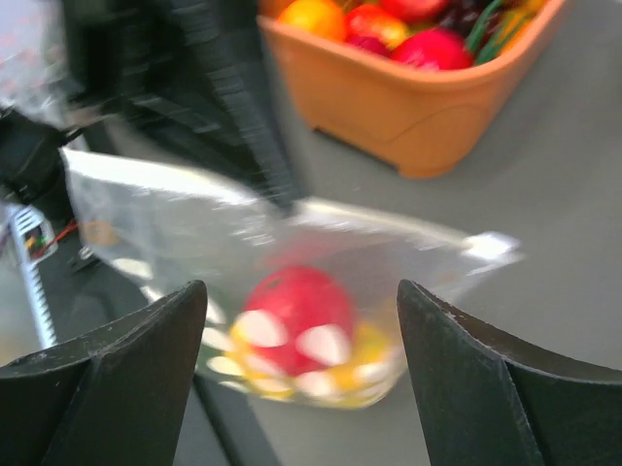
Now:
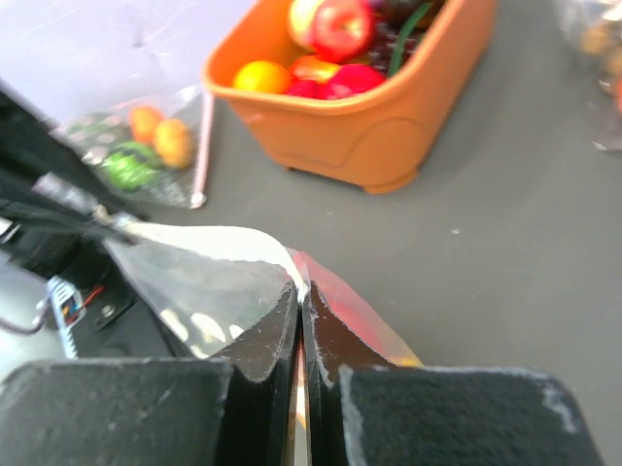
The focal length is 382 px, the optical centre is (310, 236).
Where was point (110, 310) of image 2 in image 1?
[88, 252]
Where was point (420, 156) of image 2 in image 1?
[468, 148]
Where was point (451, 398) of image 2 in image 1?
on the gripper
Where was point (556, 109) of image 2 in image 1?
[608, 126]
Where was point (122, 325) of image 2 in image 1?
[102, 272]
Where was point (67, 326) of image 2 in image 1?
[32, 261]
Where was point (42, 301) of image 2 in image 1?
[1, 226]
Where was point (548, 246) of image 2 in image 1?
[582, 268]
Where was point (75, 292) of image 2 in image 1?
[42, 223]
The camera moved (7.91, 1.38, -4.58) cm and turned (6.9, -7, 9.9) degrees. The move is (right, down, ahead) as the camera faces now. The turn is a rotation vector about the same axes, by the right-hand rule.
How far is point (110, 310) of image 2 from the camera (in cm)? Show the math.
In image 1: (88, 252)
Lens distortion: small
Without the rotation = (88, 252) rotated by (-6.9, 7, -9.9) degrees = (153, 329)
Disparity in x = 153 - 110 = 43 px
Pixels from centre = 153 - 310 = -157 px
Depth = (focal length * move right - pixels from centre * move ahead) / disparity = (382 * 7.91 - (-157) * (-4.58)) / 43 = (3021.62 - 719.06) / 43 = 2302.56 / 43 = 53.5 cm
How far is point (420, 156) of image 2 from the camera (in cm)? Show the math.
In image 1: (468, 148)
Lens distortion: small
Without the rotation = (468, 148) rotated by (-6.9, 7, -9.9) degrees = (506, 161)
Disparity in x = 506 - 420 = 86 px
Pixels from centre = 506 - 310 = 196 px
Depth = (focal length * move right - pixels from centre * move ahead) / disparity = (382 * 7.91 - 196 * (-4.58)) / 86 = (3021.62 - (-897.68)) / 86 = 3919.3 / 86 = 45.6 cm
